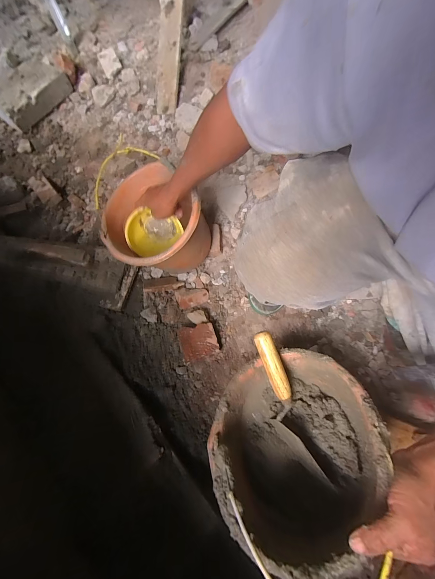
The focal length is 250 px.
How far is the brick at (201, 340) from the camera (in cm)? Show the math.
Edge pixels: (180, 348), (217, 337)
Actual size ≈ 9.8 cm
Size in the image = √((217 - 180)² + (348 - 337)²) = 39 px
Depth = focal length · actual size / size in the image = 250 · 9.8 / 39 = 62.8 cm
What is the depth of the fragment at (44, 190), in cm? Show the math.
Edge pixels: (32, 176), (56, 205)
Actual size ≈ 12.8 cm
Size in the image = √((56 - 32)² + (205 - 176)²) = 38 px
Depth = focal length · actual size / size in the image = 250 · 12.8 / 38 = 84.2 cm
